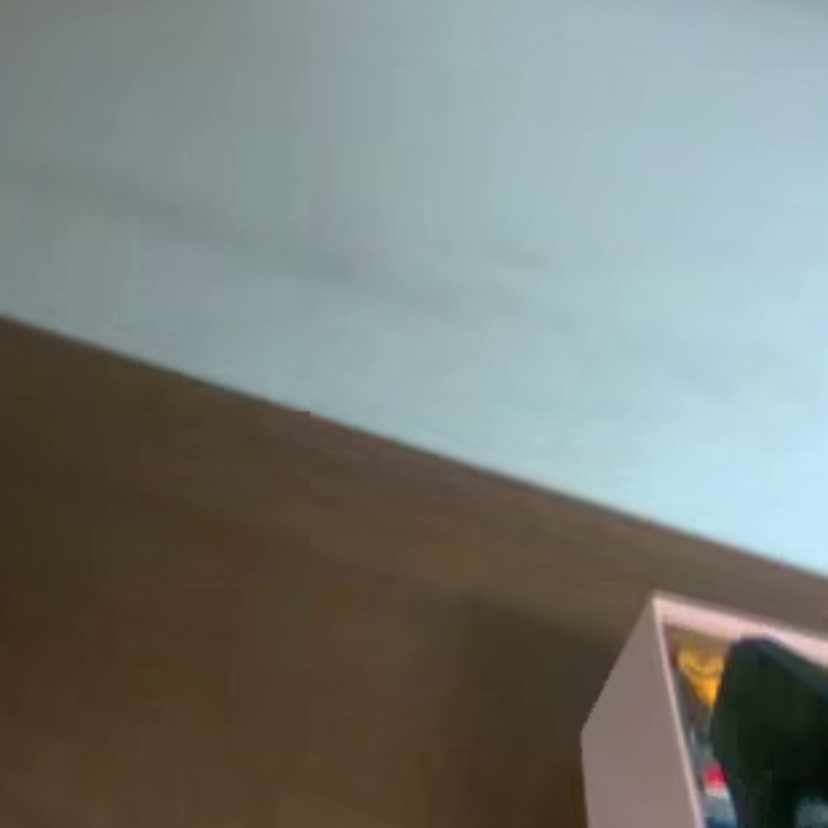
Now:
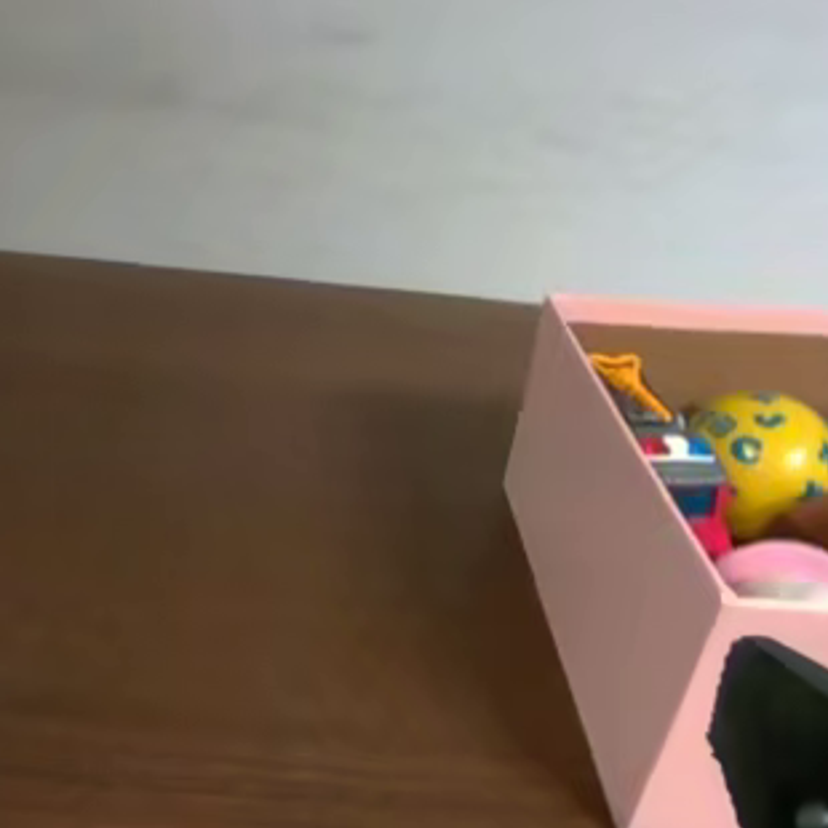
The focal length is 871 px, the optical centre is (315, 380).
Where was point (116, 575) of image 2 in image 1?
[228, 760]
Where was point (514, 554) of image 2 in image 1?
[577, 815]
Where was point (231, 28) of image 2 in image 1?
[413, 226]
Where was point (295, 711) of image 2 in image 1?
out of view
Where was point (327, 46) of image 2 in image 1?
[498, 259]
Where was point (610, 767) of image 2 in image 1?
out of view
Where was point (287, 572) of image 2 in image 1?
[372, 790]
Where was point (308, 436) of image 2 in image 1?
[413, 639]
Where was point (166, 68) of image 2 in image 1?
[349, 248]
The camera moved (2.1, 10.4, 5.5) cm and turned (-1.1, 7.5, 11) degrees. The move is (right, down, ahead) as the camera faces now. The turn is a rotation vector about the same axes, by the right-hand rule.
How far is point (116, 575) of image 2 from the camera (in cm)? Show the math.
Same point in image 1: (228, 760)
Lens distortion: small
Corrected for the turn = (228, 760) rotated by (1.1, -7.5, -11) degrees = (187, 767)
Shift in y = 767 - 575 = 192 px
Pixels from centre = 767 - 380 = 387 px
Depth = (focal length * move down - pixels from centre * move ahead) / shift = (871 * 10.4 - 387 * 5.5) / 192 = (9058.4 - 2128.5) / 192 = 6929.9 / 192 = 36.1 cm
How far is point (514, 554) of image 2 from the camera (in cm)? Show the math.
Same point in image 1: (577, 815)
Lens distortion: small
Corrected for the turn = (577, 815) rotated by (1.1, -7.5, -11) degrees = (528, 735)
Shift in y = 735 - 554 = 181 px
Pixels from centre = 735 - 380 = 355 px
Depth = (focal length * move down - pixels from centre * move ahead) / shift = (871 * 10.4 - 355 * 5.5) / 181 = (9058.4 - 1952.5) / 181 = 7105.9 / 181 = 39.3 cm
